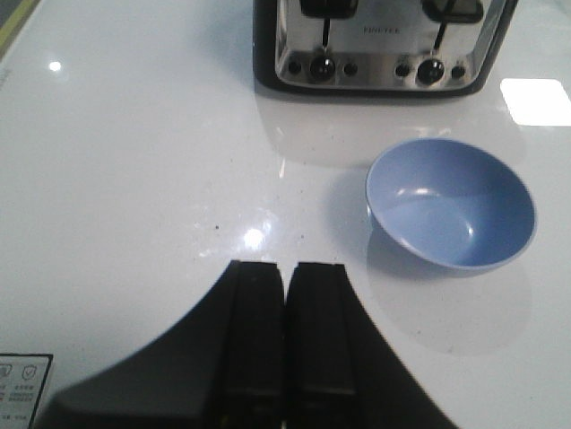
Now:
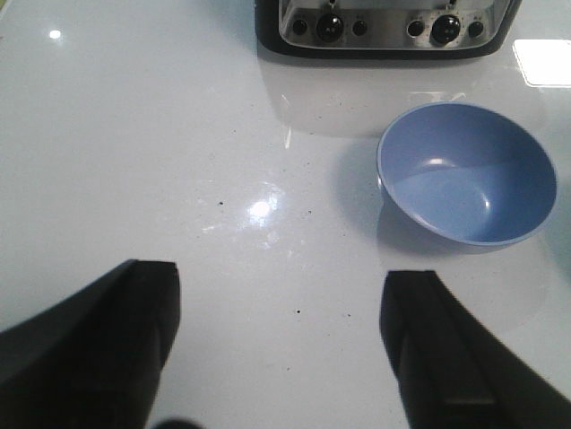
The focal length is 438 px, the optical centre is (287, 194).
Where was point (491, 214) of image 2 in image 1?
[474, 241]
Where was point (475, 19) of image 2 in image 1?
[457, 63]
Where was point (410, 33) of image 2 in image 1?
[398, 75]
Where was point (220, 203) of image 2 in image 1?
[216, 227]
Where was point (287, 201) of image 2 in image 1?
[280, 226]
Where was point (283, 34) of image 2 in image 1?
[279, 73]
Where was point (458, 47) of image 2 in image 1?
[442, 87]
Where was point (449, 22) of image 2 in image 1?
[433, 66]
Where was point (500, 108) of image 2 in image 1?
[482, 144]
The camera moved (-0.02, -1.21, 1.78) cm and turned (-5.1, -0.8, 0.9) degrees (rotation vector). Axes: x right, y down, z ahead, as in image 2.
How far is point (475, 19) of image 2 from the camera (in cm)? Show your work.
In image 1: (457, 63)
Lens distortion: small
Corrected for the turn = (457, 63) rotated by (5.1, 0.8, -0.9) degrees = (467, 16)
Shift in x = 467 − 475 = -8 px, too small to triangulate
Estimated depth ≈ 43.4 cm
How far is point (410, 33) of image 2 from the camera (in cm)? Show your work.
In image 1: (398, 75)
Lens distortion: small
Corrected for the turn = (398, 75) rotated by (5.1, 0.8, -0.9) degrees = (406, 30)
Shift in x = 406 − 410 = -4 px, too small to triangulate
Estimated depth ≈ 44.3 cm
